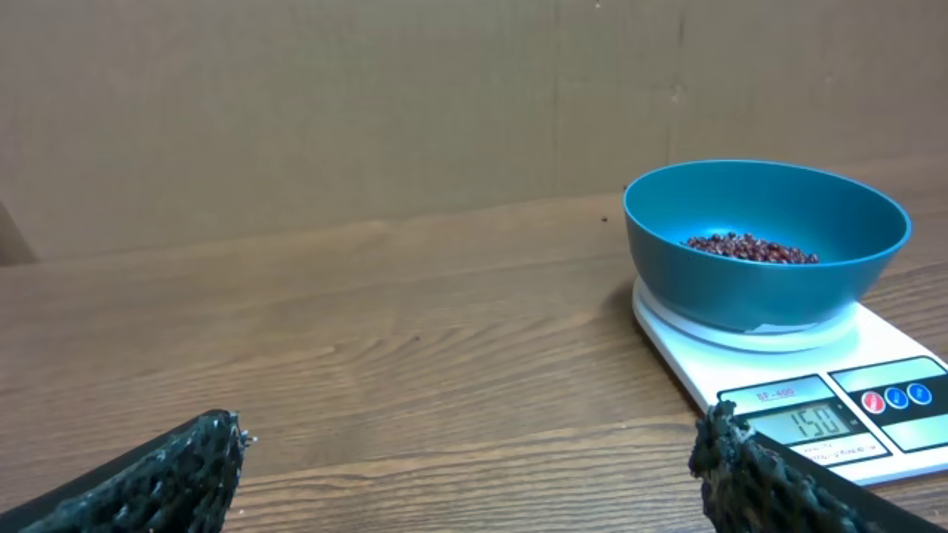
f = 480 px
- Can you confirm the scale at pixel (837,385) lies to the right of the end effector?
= Yes
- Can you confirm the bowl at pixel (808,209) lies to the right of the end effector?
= Yes
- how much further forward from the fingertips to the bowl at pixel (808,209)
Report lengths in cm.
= 27.5
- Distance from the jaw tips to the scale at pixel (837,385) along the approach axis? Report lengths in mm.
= 156
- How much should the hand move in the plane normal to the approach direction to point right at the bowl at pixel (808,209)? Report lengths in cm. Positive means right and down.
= (25.3, 4.8)
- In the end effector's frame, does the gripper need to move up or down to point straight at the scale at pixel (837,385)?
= down
